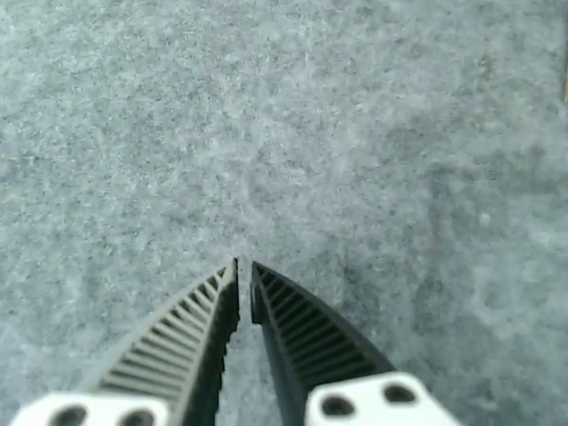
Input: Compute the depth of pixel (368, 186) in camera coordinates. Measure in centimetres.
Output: 16.6
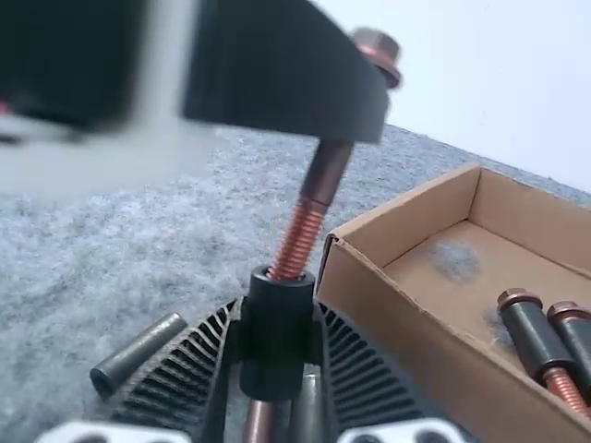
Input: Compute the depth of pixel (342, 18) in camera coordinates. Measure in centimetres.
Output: 44.2
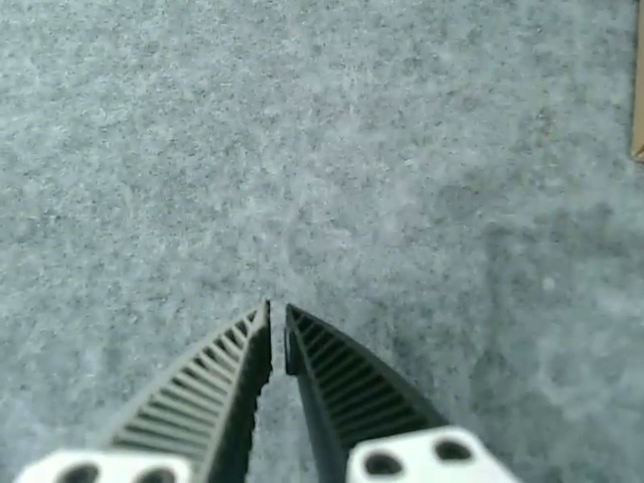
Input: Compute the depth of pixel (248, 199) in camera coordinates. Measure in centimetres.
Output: 18.5
